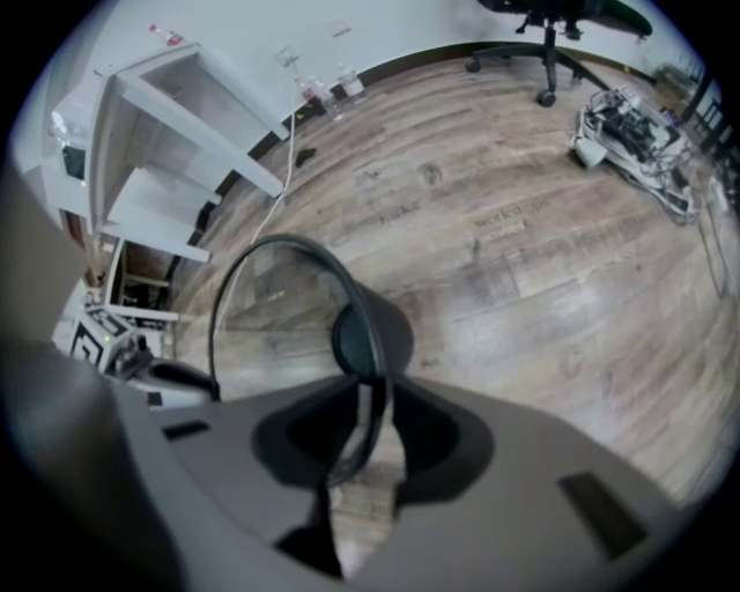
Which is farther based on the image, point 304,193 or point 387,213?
point 304,193

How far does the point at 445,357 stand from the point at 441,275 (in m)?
0.16

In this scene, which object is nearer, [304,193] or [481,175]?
[481,175]

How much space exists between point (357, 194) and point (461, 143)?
1.074 feet

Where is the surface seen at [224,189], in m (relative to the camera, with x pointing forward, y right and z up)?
(0.922, -1.087, 0.749)

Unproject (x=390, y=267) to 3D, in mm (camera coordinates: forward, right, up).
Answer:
(383, 36, 54)

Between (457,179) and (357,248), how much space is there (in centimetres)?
29.8

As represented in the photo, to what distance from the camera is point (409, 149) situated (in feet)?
1.36

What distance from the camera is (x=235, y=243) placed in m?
0.71

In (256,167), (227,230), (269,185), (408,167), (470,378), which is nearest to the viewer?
(470,378)

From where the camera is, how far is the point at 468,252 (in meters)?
0.32

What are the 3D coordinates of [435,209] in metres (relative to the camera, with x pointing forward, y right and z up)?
(0.363, 0.139, 0.187)

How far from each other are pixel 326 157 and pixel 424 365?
29.36 inches

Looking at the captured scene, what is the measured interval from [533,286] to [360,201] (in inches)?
17.96

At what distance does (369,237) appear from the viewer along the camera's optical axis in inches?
16.38

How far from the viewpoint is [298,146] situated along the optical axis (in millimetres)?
662

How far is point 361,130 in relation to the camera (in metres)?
0.51

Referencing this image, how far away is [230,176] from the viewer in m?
0.85

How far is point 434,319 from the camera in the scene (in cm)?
33.0

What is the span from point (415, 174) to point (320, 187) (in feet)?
1.04

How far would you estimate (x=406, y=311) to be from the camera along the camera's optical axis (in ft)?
1.16

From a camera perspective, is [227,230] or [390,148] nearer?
[390,148]

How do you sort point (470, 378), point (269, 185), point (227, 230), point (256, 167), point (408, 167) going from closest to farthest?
point (470, 378) < point (408, 167) < point (256, 167) < point (269, 185) < point (227, 230)
